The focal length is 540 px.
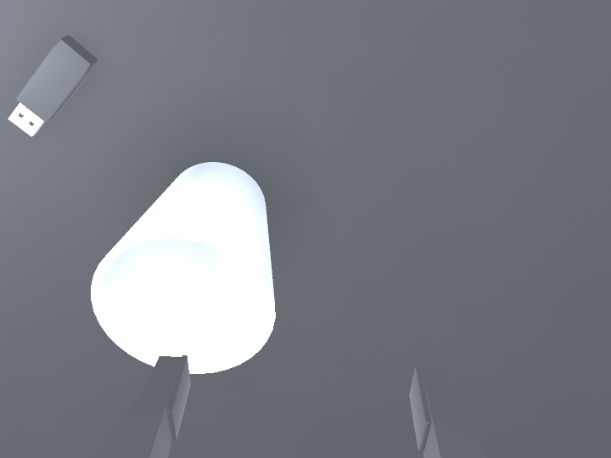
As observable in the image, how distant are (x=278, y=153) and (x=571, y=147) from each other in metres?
0.13

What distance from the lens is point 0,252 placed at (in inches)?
11.17

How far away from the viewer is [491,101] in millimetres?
235

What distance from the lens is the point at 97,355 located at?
32.2 centimetres

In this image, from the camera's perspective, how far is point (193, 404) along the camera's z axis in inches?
13.51

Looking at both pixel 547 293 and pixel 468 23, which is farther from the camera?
pixel 547 293

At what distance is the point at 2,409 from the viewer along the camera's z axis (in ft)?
1.15

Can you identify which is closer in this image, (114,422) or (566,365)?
(566,365)

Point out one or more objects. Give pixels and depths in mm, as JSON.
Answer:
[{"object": "plug", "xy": [52, 85], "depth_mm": 226}, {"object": "cup", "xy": [192, 276], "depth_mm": 253}]

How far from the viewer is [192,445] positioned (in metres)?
0.36

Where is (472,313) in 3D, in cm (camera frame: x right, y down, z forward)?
(9.3, 4.7, 29.8)

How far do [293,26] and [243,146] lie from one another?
5.8 cm

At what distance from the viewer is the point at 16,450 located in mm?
372

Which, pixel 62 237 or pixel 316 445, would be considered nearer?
pixel 62 237

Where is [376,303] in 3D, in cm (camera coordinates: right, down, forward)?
(3.9, 4.1, 29.6)

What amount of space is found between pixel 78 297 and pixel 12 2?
6.02 inches

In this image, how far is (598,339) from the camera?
306 millimetres

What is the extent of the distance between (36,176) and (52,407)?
0.17 meters
